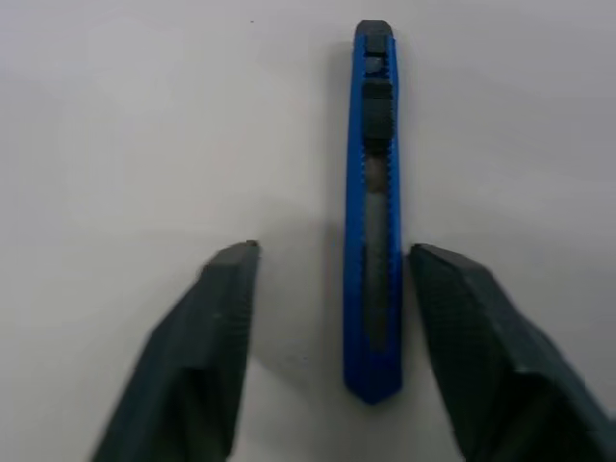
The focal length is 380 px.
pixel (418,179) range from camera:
10.9 cm.
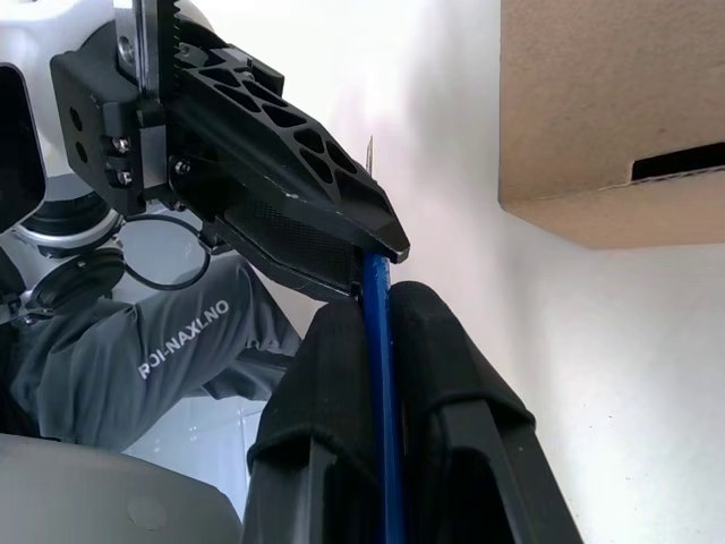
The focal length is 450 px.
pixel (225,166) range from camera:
11.8 cm.
